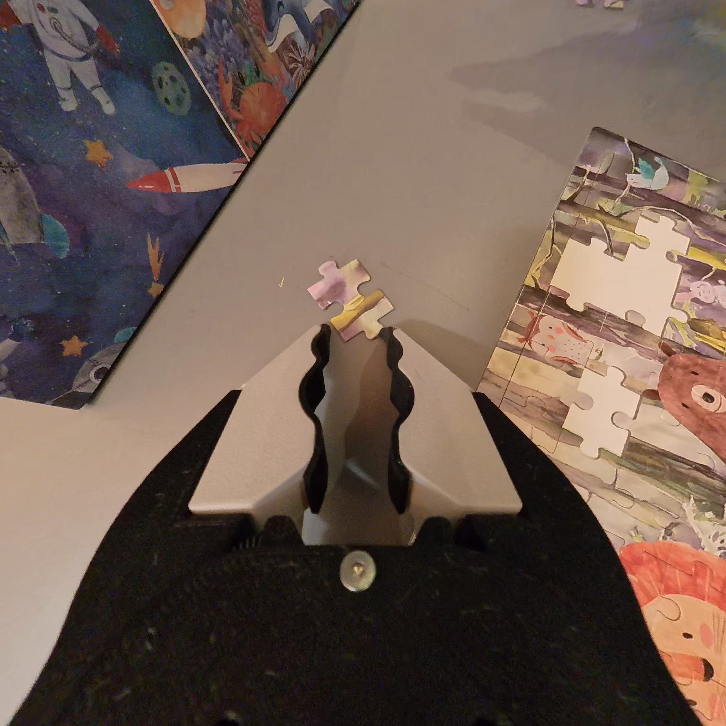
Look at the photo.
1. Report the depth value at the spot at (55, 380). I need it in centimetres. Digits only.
12.4
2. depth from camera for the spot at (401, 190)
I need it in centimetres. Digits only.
17.4
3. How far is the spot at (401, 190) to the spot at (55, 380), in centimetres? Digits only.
18.8
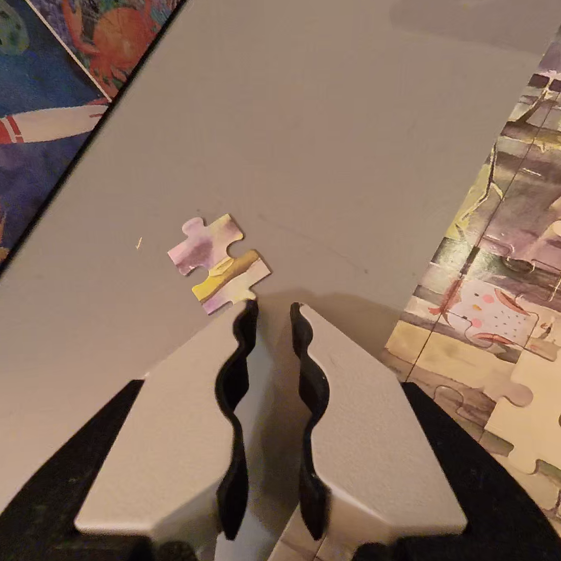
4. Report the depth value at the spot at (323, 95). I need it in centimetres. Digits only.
19.4
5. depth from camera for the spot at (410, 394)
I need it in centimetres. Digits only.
8.9
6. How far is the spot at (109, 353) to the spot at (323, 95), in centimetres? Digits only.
15.0
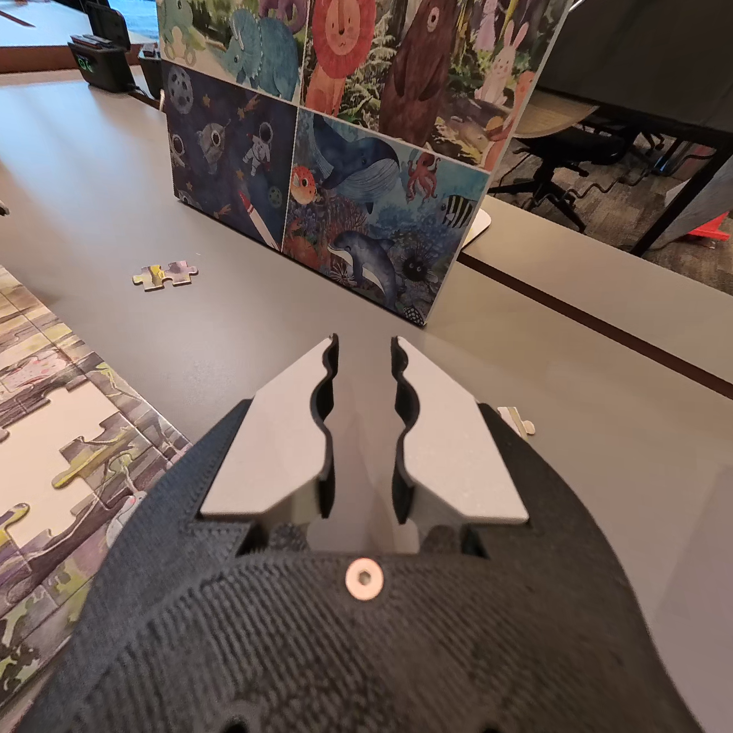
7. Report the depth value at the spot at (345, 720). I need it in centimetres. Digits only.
3.7
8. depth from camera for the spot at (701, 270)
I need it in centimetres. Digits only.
176.0
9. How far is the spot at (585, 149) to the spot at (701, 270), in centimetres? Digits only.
101.8
